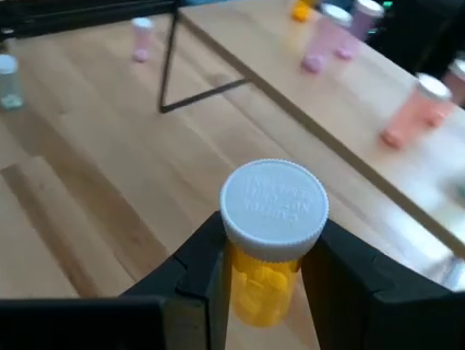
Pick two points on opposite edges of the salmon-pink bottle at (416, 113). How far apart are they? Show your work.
Physical size ≈ 6.6 cm
Opposite edges: (395, 148), (438, 80)
Apparent size = √((438 - 395)² + (148 - 80)²) = 80 px
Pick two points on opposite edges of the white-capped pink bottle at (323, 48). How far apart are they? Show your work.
Physical size ≈ 6.4 cm
Opposite edges: (315, 72), (338, 7)
Apparent size = √((338 - 315)² + (72 - 7)²) = 69 px
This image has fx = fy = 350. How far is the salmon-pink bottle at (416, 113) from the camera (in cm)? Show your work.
Distance = focal length × physical size / apparent size = 350 × 6.6 / 80 = 28.9 cm
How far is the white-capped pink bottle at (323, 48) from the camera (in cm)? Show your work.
Distance = focal length × physical size / apparent size = 350 × 6.4 / 69 = 32.5 cm
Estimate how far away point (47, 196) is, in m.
0.356
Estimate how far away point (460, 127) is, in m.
0.368
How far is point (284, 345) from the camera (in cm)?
32.1
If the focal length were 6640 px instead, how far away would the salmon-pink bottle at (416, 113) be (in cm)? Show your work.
Distance = focal length × physical size / apparent size = 6640 × 6.6 / 80 = 547.8 cm
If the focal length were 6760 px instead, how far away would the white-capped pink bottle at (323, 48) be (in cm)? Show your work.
Distance = focal length × physical size / apparent size = 6760 × 6.4 / 69 = 627.0 cm
